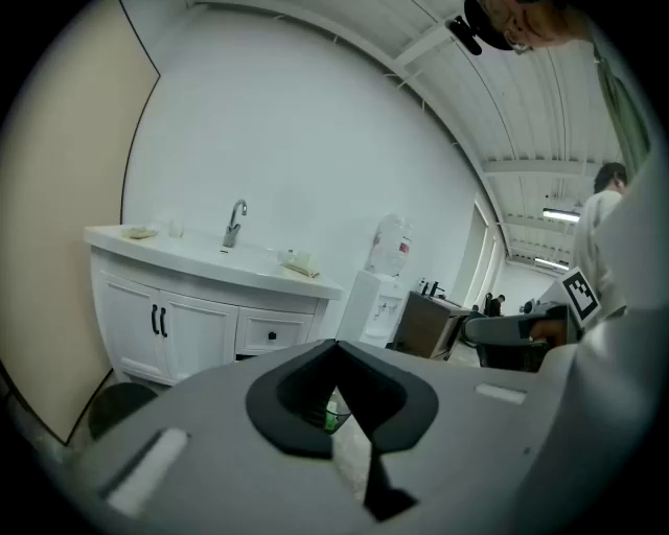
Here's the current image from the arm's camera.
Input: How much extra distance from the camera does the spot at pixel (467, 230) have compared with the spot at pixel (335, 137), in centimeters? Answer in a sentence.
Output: It's 101.1 centimetres deeper.
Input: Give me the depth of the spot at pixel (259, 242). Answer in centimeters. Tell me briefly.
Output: 87.4 centimetres from the camera.
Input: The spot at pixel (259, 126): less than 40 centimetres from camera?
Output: Nope.
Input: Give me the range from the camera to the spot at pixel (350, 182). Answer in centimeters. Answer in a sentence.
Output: It's about 101.4 centimetres away.
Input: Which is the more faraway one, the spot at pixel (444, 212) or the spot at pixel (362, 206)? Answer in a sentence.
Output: It would be the spot at pixel (444, 212).
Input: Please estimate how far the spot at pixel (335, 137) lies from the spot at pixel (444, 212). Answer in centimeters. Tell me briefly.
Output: Just about 144.2 centimetres.
